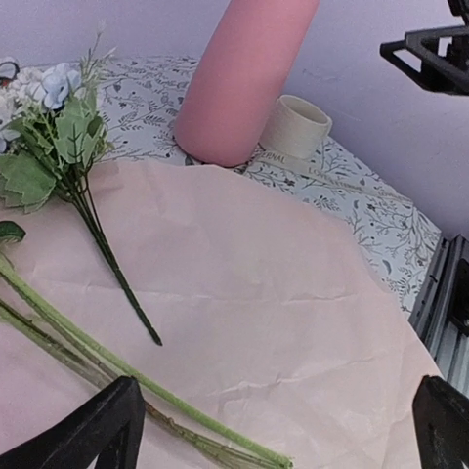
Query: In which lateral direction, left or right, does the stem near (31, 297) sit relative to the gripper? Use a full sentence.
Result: With the gripper as reference, the stem near (31, 297) sits to the left.
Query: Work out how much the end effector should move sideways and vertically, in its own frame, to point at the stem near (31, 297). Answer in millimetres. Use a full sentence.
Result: To line the gripper up with the stem near (31, 297) in its own frame, it should move 182 millimetres left and 42 millimetres down.
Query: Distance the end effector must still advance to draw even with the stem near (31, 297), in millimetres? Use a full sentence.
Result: The remaining forward travel before the fingers are even with the stem near (31, 297) is 93 millimetres.
